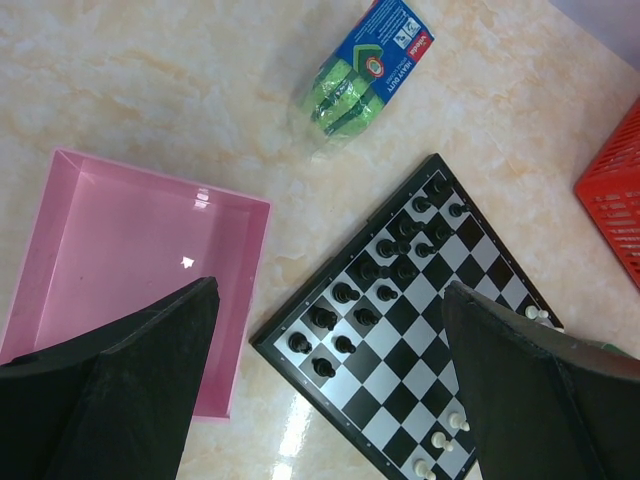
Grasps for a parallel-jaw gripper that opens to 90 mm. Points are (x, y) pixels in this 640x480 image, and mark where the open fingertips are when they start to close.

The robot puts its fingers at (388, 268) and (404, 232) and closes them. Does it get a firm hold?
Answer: Yes

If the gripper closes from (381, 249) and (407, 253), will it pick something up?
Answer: Yes

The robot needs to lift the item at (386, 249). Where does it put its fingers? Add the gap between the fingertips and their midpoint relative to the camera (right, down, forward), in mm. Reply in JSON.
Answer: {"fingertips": [[393, 274], [395, 222]], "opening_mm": 53, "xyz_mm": [70, 8, 395]}

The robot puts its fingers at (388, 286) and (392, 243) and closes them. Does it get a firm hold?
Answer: No

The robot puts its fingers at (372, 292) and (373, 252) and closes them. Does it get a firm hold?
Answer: Yes

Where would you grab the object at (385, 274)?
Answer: [[368, 290], [369, 253]]

